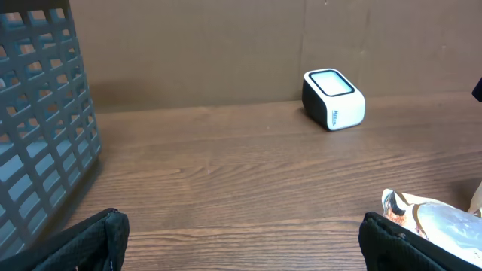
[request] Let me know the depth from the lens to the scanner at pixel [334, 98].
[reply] roughly 0.468 metres
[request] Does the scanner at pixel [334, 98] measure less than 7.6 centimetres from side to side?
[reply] no
